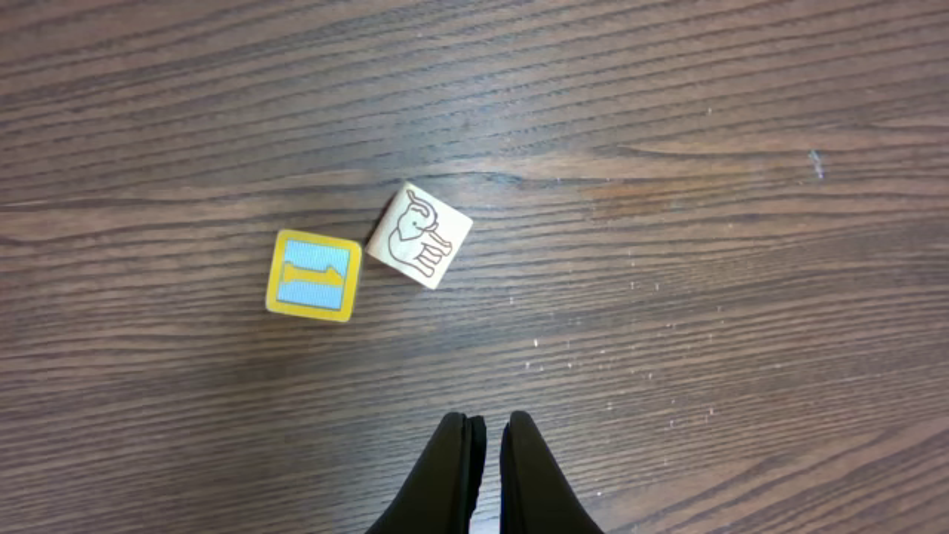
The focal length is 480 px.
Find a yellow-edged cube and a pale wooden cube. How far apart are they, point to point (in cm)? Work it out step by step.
Yellow-edged cube: at (318, 260), depth ≈ 17.2 cm
Pale wooden cube: at (423, 229), depth ≈ 17.8 cm
Offset across the image ≈ 3.9 cm
Depth offset = 17.8 − 17.2 = 0.6 cm
Total distance = √(offset across the image² + depth offset²) = √(3.9² + 0.6²) = 3.9 cm
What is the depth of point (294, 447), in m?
0.20
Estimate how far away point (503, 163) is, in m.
0.21
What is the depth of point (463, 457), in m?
0.07
